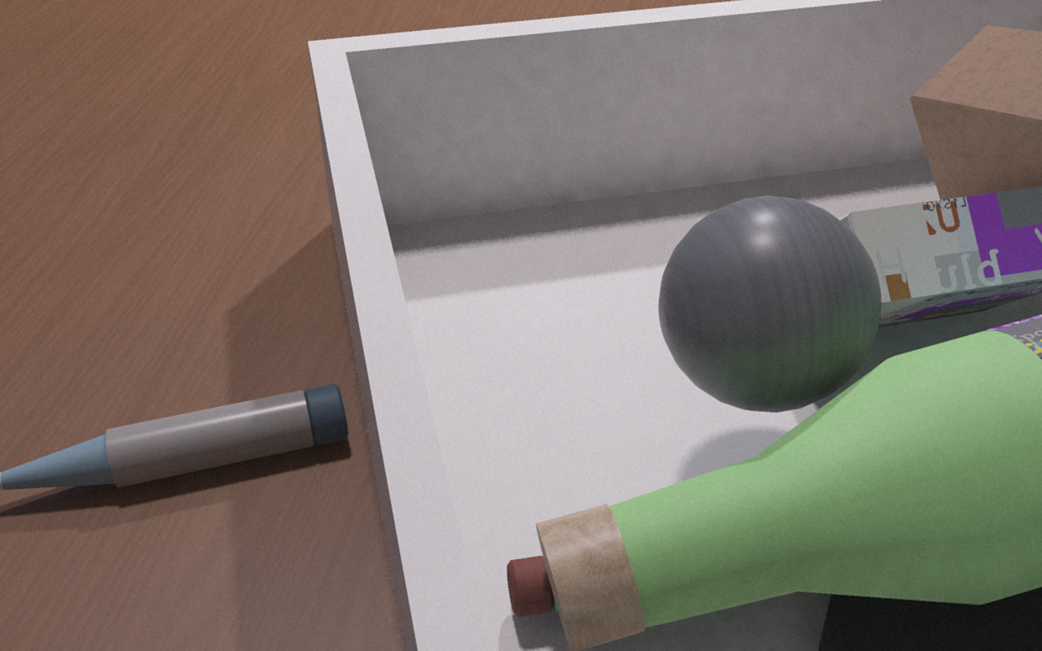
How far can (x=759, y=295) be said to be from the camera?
10.06 inches

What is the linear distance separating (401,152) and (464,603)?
23.8 centimetres

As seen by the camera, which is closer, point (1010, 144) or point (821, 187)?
point (1010, 144)

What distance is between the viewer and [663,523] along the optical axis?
238 mm

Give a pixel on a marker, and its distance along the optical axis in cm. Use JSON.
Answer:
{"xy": [191, 442], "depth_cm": 30.6}

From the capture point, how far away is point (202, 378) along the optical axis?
349 millimetres

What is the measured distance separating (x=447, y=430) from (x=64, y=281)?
16.5 centimetres

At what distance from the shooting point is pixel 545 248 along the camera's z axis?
40.2 centimetres

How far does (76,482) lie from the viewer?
0.996 feet

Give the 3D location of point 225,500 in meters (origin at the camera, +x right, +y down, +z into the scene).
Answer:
(-0.085, 0.050, 0.308)

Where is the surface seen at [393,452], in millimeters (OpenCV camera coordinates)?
(-26, 26, 218)

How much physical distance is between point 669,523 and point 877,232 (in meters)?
0.108

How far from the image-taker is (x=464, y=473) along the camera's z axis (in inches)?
12.29

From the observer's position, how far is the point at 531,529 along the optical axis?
0.970 feet

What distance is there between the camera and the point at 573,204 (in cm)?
42.6

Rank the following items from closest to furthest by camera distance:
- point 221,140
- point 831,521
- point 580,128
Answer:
point 831,521
point 580,128
point 221,140

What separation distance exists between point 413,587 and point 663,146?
0.268 meters

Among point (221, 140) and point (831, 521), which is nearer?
point (831, 521)
